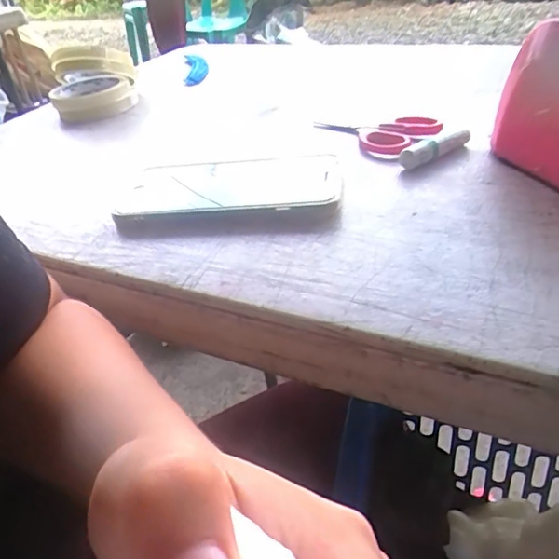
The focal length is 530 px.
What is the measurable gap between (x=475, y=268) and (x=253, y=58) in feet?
2.127

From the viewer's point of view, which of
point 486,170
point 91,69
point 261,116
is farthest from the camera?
point 261,116

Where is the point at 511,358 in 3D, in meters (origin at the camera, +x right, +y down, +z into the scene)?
(0.104, 0.035, 0.237)

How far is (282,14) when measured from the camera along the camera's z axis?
259.5 cm

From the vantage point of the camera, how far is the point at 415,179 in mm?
379

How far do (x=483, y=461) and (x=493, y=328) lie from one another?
22.2cm

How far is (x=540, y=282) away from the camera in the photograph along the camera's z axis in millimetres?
271

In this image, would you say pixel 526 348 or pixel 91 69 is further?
pixel 91 69

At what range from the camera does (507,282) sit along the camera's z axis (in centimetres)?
27.5

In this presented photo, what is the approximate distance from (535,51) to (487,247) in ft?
0.584

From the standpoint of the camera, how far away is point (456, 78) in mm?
851

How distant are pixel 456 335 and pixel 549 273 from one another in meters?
0.070

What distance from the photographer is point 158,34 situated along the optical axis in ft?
7.586

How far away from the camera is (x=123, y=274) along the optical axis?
0.325m

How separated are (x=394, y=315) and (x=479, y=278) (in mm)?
53

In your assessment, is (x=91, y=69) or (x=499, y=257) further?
(x=91, y=69)

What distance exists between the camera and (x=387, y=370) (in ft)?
0.851

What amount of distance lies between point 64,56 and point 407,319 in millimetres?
500

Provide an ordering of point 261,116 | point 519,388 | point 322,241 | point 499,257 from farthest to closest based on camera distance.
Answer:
point 261,116 → point 322,241 → point 499,257 → point 519,388

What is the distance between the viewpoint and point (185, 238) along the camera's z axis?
34.1 centimetres

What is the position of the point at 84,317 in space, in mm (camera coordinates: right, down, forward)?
(-110, 21, 297)

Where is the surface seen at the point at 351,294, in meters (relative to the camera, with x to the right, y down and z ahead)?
(0.039, 0.008, 0.283)

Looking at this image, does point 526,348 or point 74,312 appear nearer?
point 526,348
